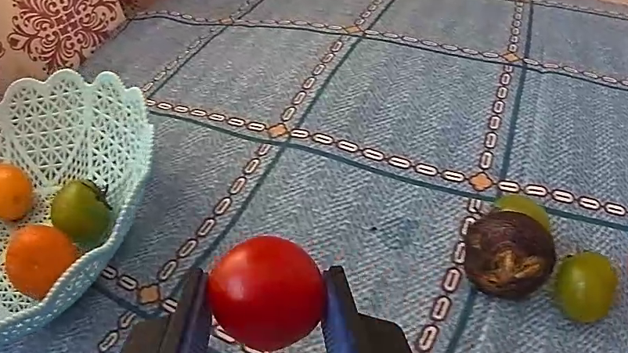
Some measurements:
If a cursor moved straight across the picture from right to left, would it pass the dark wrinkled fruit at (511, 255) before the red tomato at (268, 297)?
yes
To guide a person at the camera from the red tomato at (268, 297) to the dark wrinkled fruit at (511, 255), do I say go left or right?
right
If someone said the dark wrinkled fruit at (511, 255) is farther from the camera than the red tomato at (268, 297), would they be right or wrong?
right
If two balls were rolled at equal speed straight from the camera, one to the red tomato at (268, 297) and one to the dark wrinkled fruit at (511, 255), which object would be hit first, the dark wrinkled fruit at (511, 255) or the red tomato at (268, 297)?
the red tomato
